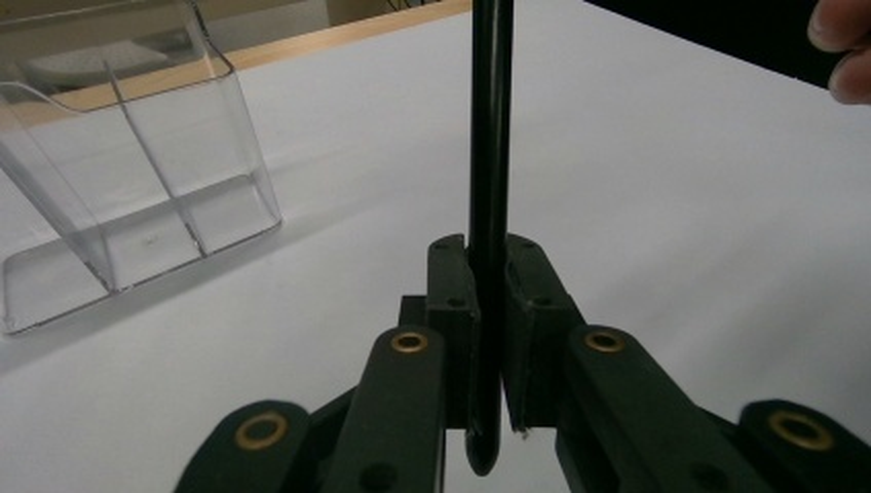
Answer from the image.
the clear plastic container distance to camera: 0.172 m.
